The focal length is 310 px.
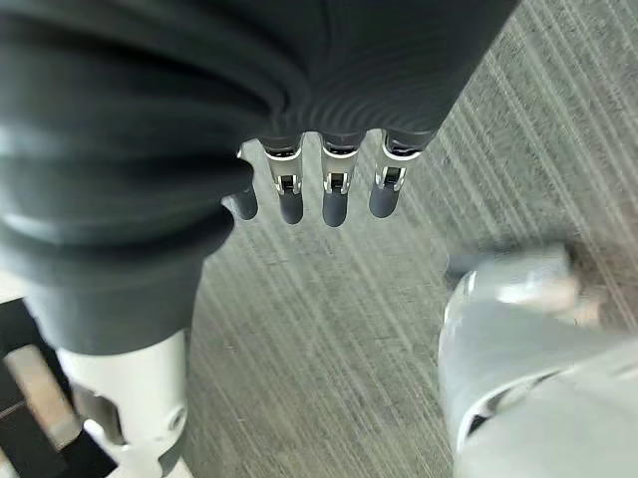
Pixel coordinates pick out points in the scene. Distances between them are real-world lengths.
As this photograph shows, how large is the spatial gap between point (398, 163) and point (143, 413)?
14.3cm

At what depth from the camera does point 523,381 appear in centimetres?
22.0

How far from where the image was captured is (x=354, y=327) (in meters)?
0.731

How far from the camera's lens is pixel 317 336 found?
2.566ft

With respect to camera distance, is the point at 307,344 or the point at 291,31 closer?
the point at 291,31

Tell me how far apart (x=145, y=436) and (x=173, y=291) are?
4.0 centimetres

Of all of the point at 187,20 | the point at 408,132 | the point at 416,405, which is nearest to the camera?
the point at 187,20

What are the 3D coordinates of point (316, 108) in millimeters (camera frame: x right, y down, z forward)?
(3, -36, 77)

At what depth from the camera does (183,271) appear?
67mm

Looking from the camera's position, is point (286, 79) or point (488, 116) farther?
point (488, 116)

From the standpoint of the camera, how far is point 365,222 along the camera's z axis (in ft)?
2.158

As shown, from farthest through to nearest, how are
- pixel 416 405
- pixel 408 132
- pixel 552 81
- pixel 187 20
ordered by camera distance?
pixel 416 405
pixel 552 81
pixel 408 132
pixel 187 20

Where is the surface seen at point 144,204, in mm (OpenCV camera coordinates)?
(-27, -9, 54)

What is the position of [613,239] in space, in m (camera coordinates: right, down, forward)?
(0.484, -0.026, 0.484)

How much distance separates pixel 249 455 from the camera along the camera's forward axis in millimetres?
1003

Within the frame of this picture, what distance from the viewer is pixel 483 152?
0.535 m

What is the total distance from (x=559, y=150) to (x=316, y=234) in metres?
0.450

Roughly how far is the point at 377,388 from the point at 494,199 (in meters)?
0.484

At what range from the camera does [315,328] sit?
780 mm

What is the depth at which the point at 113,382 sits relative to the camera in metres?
0.069

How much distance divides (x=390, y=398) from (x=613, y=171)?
0.594m

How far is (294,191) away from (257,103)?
0.115 metres
